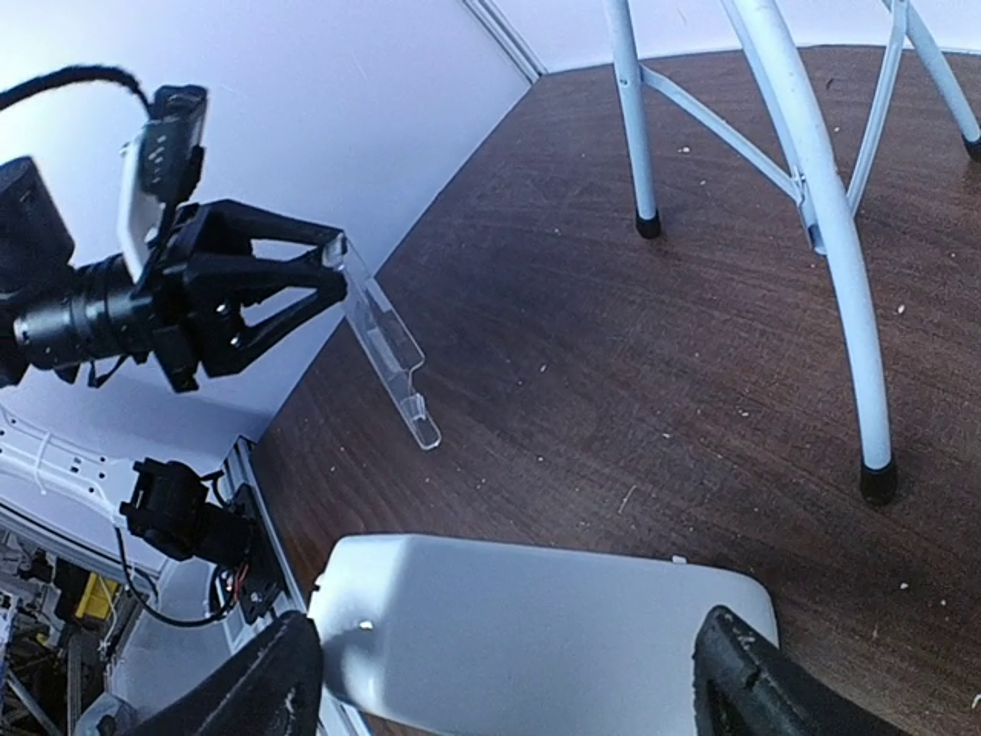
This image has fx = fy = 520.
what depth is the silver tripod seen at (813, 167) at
13.8 centimetres
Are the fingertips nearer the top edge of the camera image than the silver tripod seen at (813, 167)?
no
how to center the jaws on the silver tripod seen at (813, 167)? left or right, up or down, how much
right 9.9 centimetres, then up 8.9 centimetres
